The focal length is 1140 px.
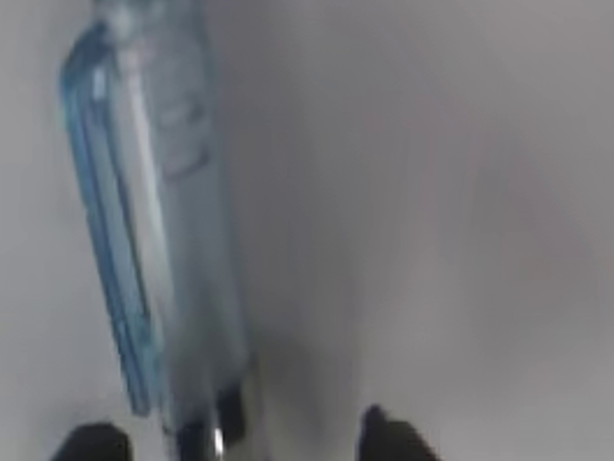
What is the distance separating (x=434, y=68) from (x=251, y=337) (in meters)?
0.04

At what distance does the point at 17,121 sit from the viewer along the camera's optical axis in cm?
11.8

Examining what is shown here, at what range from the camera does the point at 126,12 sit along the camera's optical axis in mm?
110

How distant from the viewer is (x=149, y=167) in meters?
0.12

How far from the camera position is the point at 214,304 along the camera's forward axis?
122 millimetres

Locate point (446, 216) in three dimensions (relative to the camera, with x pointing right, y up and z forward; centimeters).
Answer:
(1.5, 0.2, 12.6)

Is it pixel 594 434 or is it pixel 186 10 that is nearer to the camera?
pixel 186 10

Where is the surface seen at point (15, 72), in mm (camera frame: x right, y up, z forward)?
(-30, 16, 116)

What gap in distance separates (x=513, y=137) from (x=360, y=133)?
0.65 inches

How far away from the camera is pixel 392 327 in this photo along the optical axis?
5.13 inches

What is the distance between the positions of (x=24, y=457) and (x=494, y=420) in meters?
0.06

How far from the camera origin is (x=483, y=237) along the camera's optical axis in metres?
0.13

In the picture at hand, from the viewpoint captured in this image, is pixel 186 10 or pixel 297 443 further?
pixel 297 443

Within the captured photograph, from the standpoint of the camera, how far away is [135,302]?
12.1cm

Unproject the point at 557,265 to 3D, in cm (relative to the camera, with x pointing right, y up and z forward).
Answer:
(2.8, -0.4, 12.9)

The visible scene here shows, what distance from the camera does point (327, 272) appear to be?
0.13 meters

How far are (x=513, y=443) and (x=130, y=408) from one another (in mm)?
45

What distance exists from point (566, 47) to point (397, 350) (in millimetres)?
38

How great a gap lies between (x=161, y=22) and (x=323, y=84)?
1.9 centimetres

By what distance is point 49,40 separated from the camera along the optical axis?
11.5 centimetres

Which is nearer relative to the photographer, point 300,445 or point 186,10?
point 186,10
